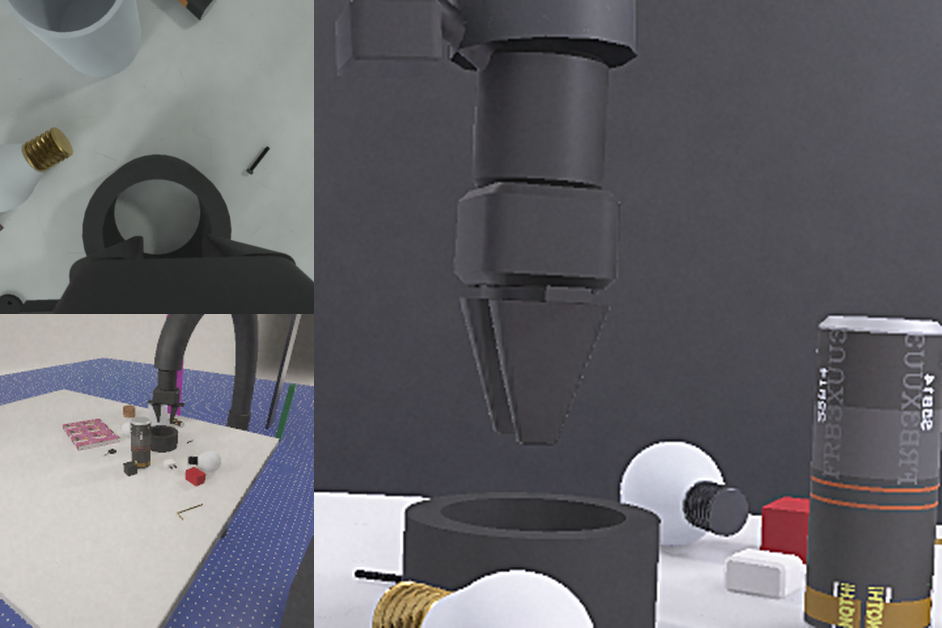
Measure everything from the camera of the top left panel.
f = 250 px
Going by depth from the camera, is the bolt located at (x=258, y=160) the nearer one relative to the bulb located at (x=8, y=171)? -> nope
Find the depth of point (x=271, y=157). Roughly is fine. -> 22 centimeters
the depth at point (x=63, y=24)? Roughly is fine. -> 21 centimeters
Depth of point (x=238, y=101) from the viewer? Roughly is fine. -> 22 centimeters
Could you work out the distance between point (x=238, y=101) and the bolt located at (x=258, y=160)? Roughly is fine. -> 5 centimeters
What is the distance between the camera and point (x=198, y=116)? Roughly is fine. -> 22 centimeters
